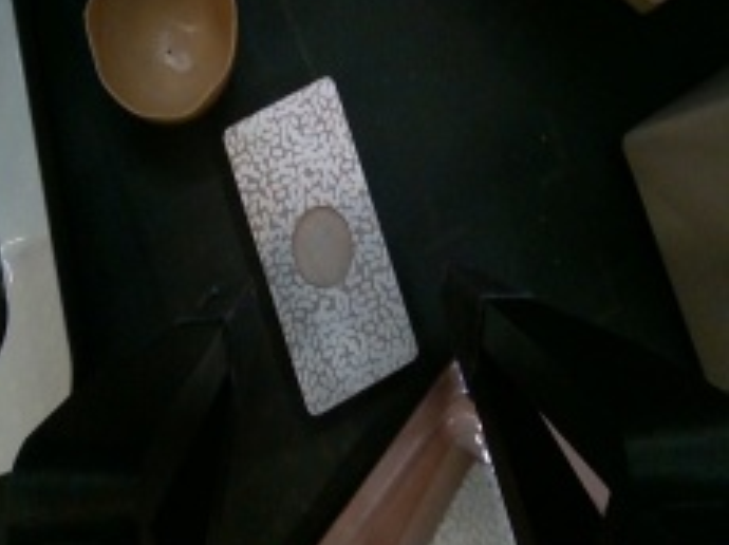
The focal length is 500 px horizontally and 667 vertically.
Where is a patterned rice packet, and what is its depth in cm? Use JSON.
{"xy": [321, 248], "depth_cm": 14.7}
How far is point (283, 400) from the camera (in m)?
0.16
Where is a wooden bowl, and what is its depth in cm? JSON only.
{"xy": [163, 11], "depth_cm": 15.7}
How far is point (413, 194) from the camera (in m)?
0.17
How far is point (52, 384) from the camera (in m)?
0.13
